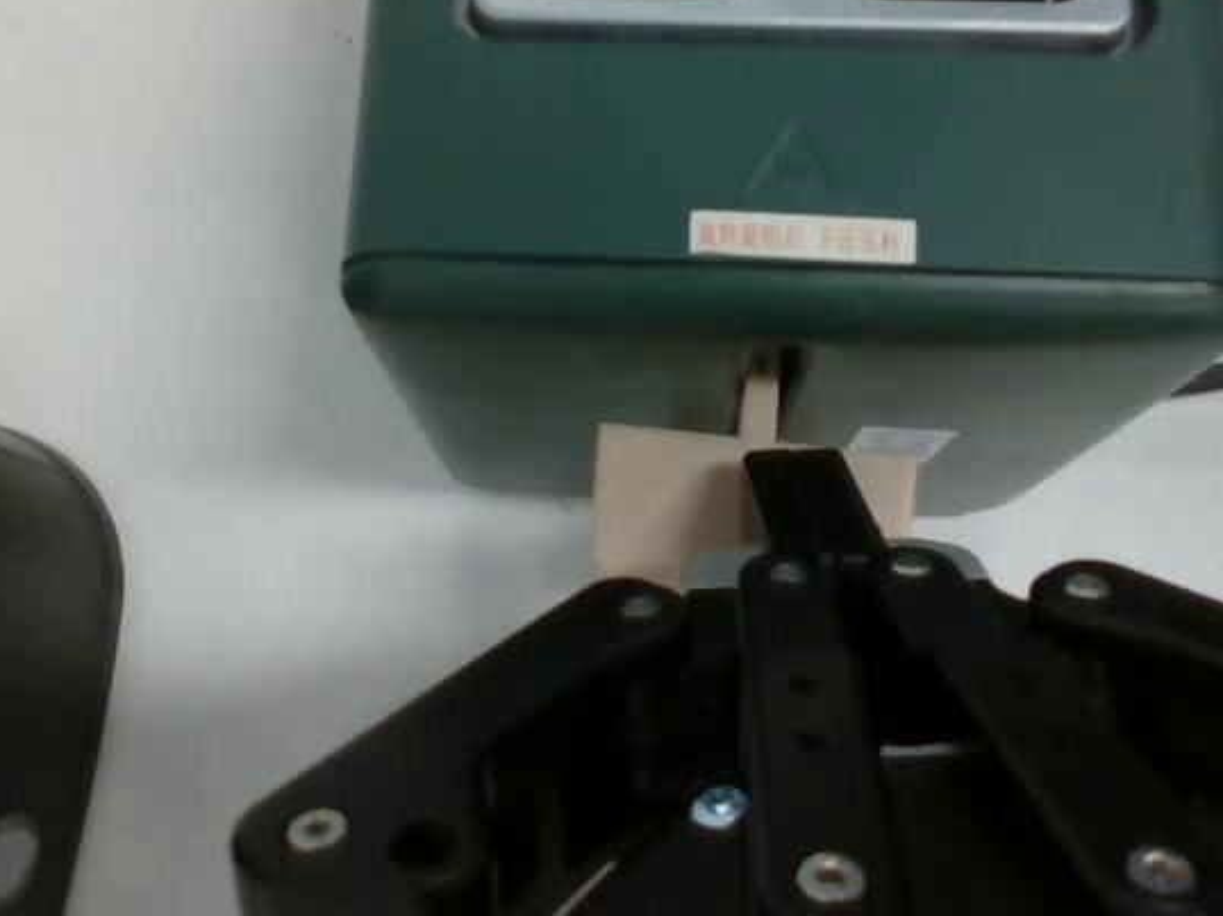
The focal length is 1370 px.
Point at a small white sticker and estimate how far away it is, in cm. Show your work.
Location: (801, 237)
Edge pixels: (689, 232), (913, 243)
Apparent size = √((913 - 689)² + (243 - 232)²) = 224 px
Real size ≈ 3.0 cm
Distance from the camera = focal length · real size / apparent size = 1370 · 3.0 / 224 = 18.3 cm
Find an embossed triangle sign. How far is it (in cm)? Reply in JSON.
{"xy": [799, 173], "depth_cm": 18.9}
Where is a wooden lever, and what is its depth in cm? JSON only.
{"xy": [667, 494], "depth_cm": 22.0}
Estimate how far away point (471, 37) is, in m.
0.197
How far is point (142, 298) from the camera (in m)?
0.353
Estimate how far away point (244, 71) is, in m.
0.371
